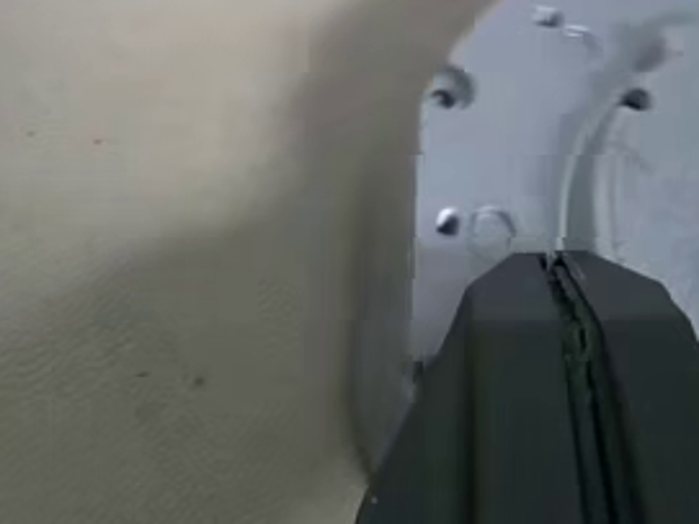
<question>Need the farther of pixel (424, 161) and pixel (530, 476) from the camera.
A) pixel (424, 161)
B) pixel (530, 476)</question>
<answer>A</answer>
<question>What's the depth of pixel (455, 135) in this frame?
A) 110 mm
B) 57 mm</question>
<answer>A</answer>
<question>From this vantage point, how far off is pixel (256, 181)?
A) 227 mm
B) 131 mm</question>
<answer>B</answer>
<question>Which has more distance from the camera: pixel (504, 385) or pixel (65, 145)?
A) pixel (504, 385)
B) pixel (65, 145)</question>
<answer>B</answer>
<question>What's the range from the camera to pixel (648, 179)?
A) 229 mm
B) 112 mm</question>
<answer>B</answer>
